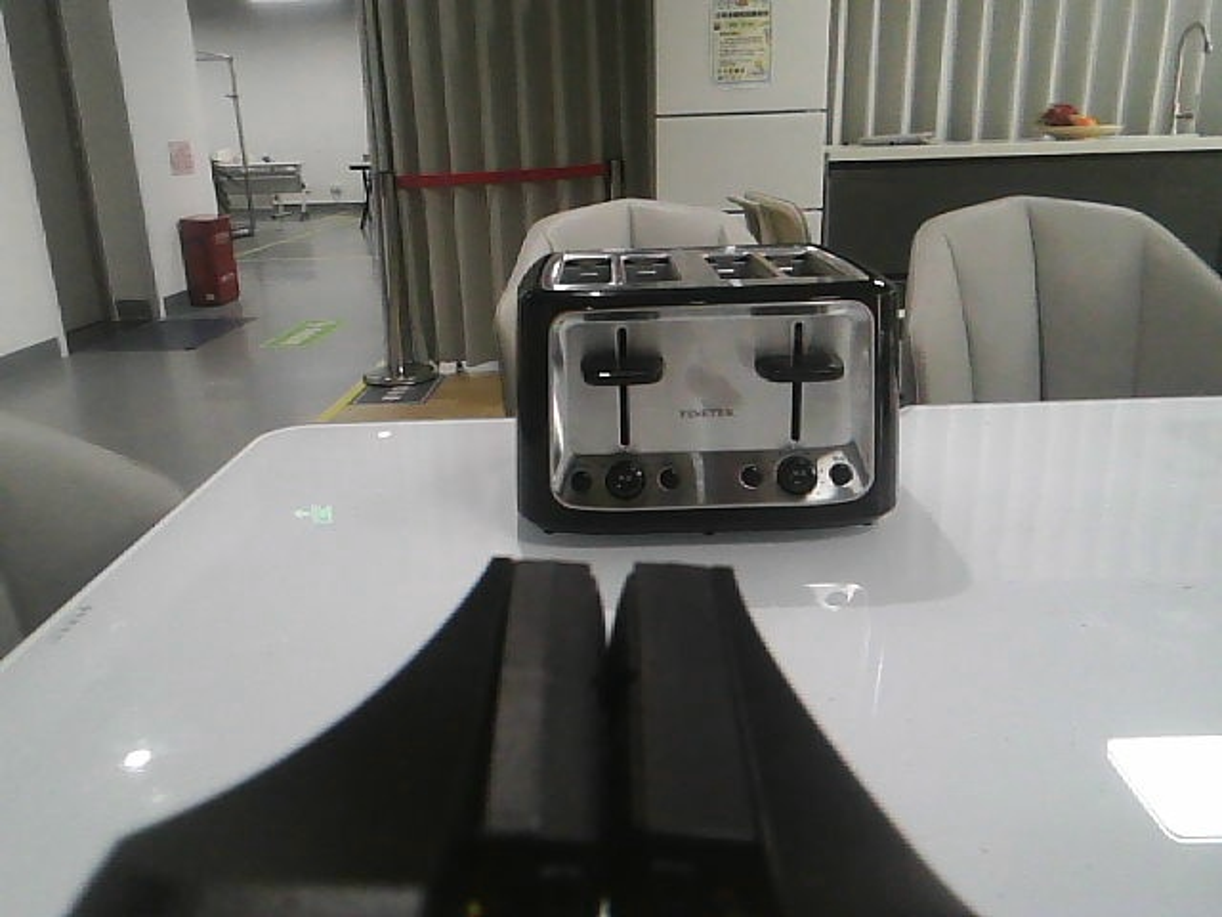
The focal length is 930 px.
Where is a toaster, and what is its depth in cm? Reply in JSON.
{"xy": [711, 390], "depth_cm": 62.0}
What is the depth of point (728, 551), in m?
0.63
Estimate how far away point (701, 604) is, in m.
0.10
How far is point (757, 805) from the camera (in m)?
0.07
